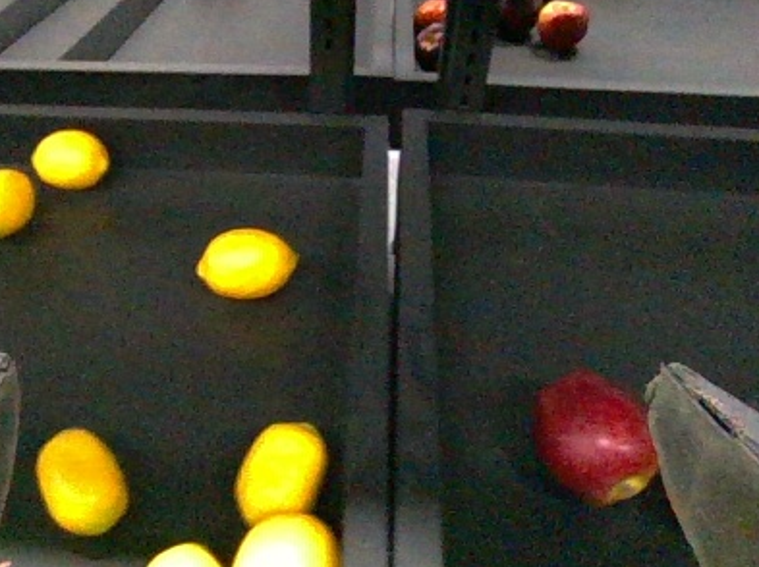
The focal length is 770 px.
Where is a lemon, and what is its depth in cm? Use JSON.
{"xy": [84, 490], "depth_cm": 51.6}
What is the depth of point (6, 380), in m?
0.10
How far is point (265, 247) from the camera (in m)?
0.72
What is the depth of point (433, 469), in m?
0.48
